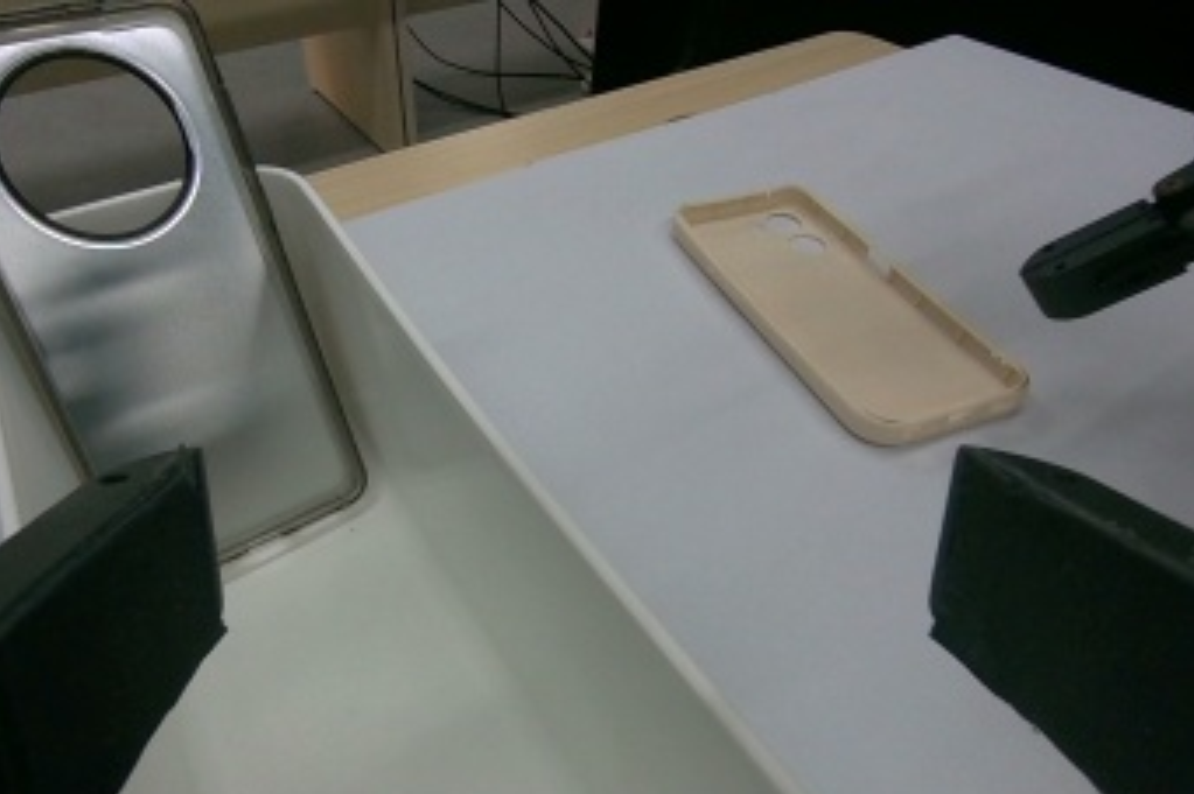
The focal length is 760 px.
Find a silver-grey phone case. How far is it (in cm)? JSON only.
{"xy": [155, 309], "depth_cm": 22.9}
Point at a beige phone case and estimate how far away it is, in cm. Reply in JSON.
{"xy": [898, 365], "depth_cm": 31.8}
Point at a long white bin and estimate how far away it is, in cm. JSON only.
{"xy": [446, 690], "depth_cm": 21.8}
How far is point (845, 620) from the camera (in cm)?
23.7
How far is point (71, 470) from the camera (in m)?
0.22
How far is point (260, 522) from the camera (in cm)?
24.9
